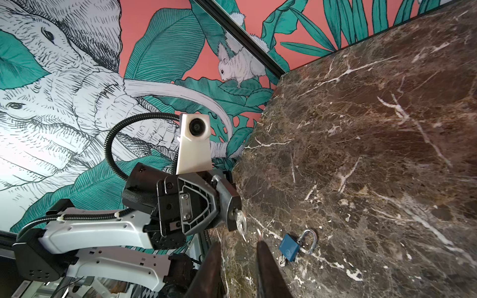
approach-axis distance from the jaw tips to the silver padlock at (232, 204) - 3.8 cm
